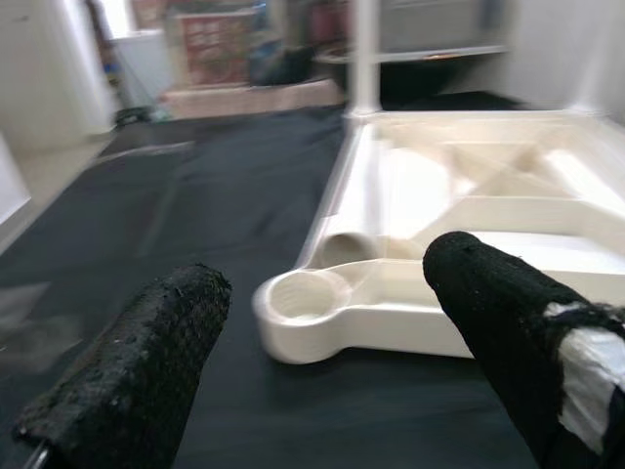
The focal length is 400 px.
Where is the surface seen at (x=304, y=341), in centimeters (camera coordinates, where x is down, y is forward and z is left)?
(6.4, 23.6, 0.9)

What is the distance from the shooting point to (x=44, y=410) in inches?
2.08

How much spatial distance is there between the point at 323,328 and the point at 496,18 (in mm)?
850

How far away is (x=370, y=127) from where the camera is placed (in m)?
0.631

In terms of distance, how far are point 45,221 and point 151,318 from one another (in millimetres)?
487

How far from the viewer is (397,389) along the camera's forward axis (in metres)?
0.229

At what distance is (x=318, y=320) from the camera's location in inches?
9.28

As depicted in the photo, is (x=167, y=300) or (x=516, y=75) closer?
(x=167, y=300)

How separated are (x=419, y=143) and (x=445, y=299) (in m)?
0.484

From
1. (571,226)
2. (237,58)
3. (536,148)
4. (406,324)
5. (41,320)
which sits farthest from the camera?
(237,58)

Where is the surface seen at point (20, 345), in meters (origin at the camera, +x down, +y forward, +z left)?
(0.082, 0.285, 0.216)

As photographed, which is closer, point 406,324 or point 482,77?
point 406,324

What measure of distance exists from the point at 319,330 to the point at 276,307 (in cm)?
3.3

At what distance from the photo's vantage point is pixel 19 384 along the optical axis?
255mm

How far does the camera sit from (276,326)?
235 mm

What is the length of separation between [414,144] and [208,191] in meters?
0.287

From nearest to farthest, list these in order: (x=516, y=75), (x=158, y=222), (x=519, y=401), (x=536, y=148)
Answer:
1. (x=519, y=401)
2. (x=158, y=222)
3. (x=536, y=148)
4. (x=516, y=75)

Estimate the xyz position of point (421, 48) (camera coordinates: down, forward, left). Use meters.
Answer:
(-0.387, 0.835, -0.215)

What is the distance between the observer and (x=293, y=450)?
0.663 feet

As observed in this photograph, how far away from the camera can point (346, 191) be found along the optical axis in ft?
1.185

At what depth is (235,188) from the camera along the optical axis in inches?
19.97

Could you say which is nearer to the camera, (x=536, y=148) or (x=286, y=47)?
(x=536, y=148)

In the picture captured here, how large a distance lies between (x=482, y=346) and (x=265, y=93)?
111.7 cm
